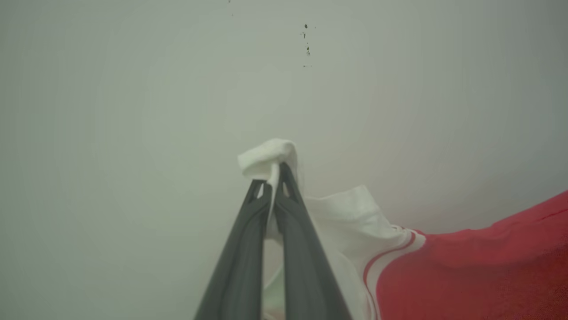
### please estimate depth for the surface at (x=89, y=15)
Roughly 28.7 cm from the viewpoint.

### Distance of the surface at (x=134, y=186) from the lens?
27.2 cm, roughly.

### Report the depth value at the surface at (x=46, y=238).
26.9 cm or so.

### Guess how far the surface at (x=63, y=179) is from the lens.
It's 26.3 cm away.

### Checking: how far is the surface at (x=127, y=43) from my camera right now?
Roughly 29.4 cm from the viewpoint.

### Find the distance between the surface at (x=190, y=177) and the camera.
Somewhere near 27.8 cm.

